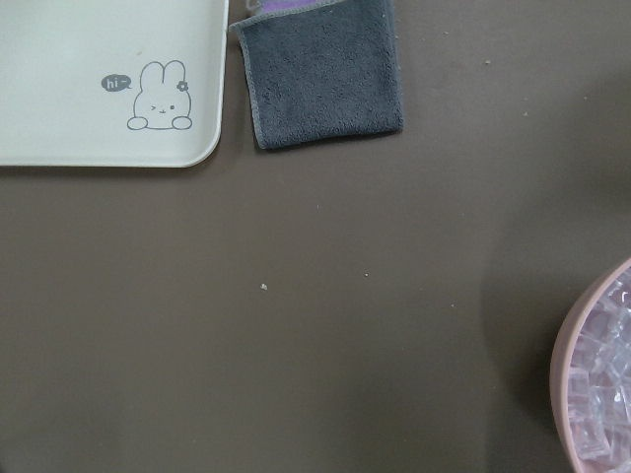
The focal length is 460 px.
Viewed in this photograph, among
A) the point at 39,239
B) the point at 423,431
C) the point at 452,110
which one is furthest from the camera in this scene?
the point at 39,239

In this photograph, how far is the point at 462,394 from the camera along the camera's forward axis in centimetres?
34.3

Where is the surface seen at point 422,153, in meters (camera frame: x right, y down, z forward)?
(0.085, -0.066, 0.367)

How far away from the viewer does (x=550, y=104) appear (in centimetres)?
35.7

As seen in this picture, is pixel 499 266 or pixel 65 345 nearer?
pixel 499 266

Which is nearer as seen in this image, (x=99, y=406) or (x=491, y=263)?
(x=491, y=263)

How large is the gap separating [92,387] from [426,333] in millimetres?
280

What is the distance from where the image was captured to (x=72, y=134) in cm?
40.9

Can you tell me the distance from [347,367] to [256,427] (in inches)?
3.42

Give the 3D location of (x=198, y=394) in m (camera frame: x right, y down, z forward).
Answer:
(-0.096, 0.130, 0.370)

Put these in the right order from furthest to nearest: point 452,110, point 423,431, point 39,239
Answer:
point 39,239 > point 452,110 > point 423,431

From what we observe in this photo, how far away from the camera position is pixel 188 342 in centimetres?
37.6

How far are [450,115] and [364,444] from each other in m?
0.267

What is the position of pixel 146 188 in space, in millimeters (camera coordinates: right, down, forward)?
(-148, -40, 395)

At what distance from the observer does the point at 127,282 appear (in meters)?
0.389

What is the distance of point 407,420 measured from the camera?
1.138ft

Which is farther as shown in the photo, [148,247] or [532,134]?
[148,247]

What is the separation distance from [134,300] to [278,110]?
0.656 ft

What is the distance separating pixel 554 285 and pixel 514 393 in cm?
8.7

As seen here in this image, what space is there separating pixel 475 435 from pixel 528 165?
209mm

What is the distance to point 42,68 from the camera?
0.421 metres

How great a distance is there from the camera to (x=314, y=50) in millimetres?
379

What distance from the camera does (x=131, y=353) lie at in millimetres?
382
